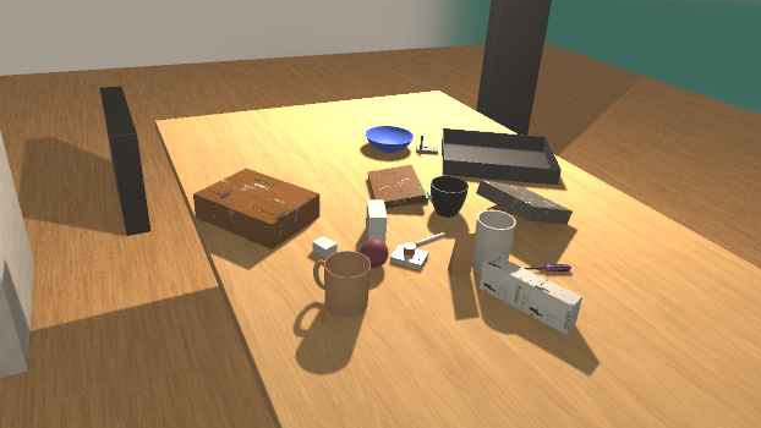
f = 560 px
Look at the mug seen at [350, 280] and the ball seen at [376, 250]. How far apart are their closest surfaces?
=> Approx. 2.5 inches
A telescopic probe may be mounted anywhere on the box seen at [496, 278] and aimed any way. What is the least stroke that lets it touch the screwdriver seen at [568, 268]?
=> Approx. 2.4 inches
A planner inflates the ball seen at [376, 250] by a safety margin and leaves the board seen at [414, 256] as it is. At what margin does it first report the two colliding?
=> Approx. 0.5 inches
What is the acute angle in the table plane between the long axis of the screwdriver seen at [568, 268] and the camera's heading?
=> Approx. 82 degrees
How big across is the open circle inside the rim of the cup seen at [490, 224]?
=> Approx. 2.7 inches
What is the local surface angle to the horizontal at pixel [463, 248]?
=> Approx. 90 degrees
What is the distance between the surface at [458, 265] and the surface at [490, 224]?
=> Approx. 4.3 inches
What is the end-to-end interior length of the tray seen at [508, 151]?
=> Approx. 12.1 inches
